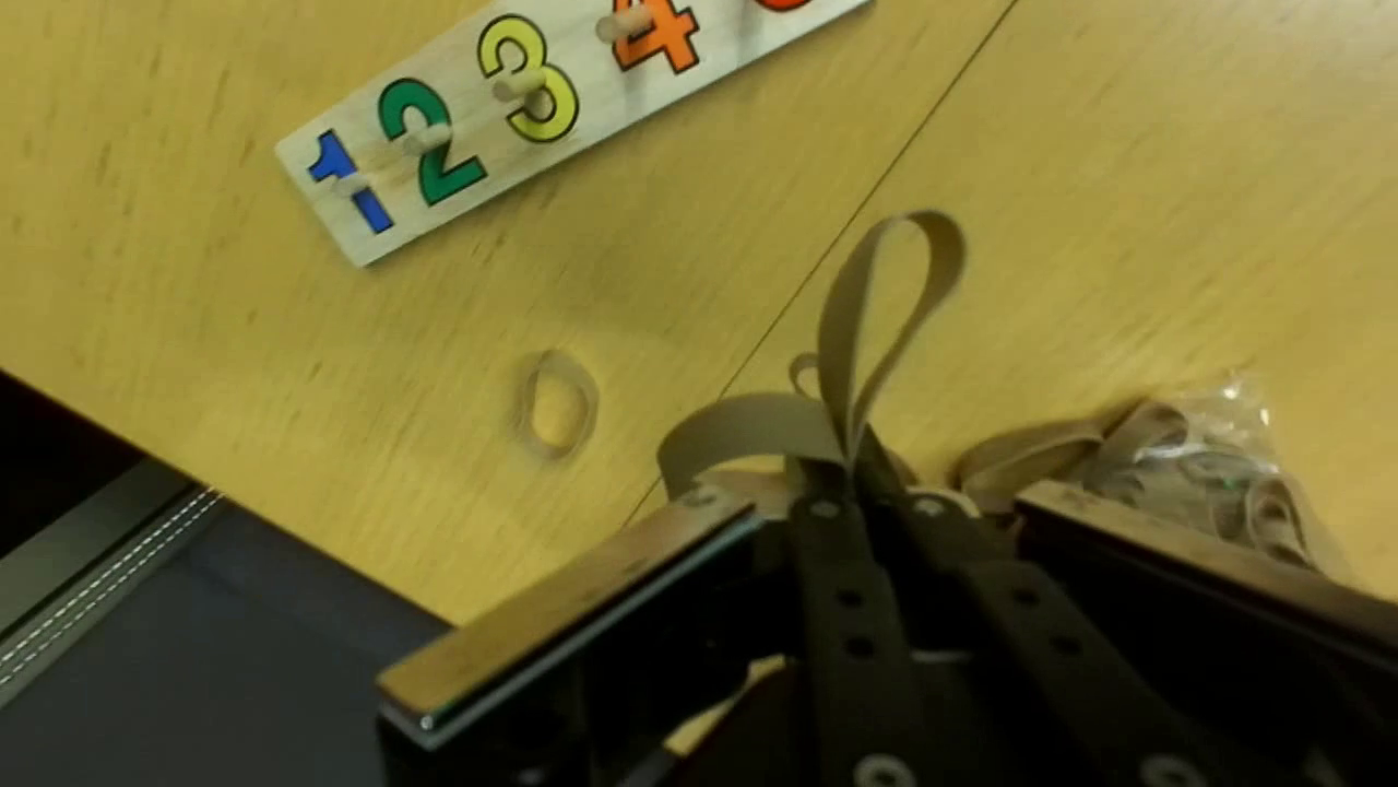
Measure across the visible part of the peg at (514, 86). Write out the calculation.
Actual span ≈ 1.8 cm
Edges: (494, 94), (544, 76)
Apparent span = sqrt((544 - 494)^2 + (94 - 76)^2) = 53 px
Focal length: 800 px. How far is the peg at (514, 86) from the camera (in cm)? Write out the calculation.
Distance = focal length * actual span / apparent span = 800 * 1.8 / 53 = 27.2 cm
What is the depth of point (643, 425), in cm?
33.3
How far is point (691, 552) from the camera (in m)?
0.11
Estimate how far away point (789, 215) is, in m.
0.28
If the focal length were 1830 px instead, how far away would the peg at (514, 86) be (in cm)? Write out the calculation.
Distance = focal length * actual span / apparent span = 1830 * 1.8 / 53 = 62.2 cm
